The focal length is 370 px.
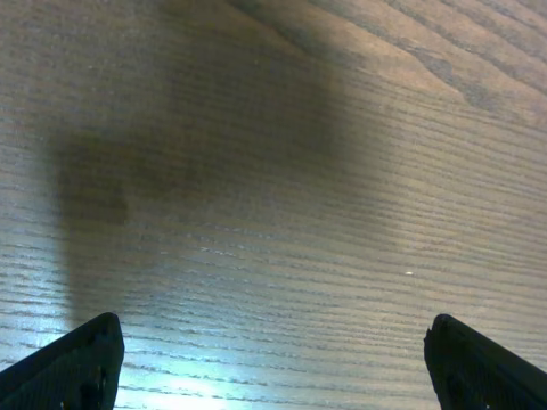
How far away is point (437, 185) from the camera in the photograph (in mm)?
174

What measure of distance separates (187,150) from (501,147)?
0.502 feet

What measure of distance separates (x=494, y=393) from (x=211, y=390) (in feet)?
0.365

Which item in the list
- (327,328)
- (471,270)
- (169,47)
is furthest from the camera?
(471,270)

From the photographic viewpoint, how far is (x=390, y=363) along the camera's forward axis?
0.172m

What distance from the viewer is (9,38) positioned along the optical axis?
0.124 m

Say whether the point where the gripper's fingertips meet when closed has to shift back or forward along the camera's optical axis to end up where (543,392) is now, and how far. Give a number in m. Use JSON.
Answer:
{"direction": "back", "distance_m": 0.036}

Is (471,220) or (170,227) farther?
(471,220)

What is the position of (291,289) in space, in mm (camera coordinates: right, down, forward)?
(7, 36, 156)

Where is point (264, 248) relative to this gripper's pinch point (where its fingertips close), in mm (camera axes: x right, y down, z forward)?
(-3, -16, 57)

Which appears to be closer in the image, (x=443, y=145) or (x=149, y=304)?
(x=149, y=304)

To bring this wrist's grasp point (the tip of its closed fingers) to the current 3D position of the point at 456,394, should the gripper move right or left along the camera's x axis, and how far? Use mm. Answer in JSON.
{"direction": "right", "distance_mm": 43}

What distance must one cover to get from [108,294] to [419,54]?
16.6 cm

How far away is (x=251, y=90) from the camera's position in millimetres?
147

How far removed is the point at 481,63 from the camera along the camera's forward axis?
0.178 metres

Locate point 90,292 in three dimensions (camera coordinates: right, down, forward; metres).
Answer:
(-0.067, 0.032, 0.135)

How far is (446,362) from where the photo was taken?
3.42 inches

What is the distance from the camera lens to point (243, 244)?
14.9 cm

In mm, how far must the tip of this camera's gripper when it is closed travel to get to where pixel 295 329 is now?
66

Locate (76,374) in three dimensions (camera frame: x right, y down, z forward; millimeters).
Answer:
(-41, 36, 77)

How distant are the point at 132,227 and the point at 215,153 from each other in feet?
0.138

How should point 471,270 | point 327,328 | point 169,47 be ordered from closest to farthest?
point 169,47 → point 327,328 → point 471,270

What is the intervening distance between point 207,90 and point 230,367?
4.38 inches

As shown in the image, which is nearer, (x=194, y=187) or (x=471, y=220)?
(x=194, y=187)

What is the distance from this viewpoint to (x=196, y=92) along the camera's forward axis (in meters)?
0.141

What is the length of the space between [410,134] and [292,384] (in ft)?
0.402

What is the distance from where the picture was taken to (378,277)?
0.168m
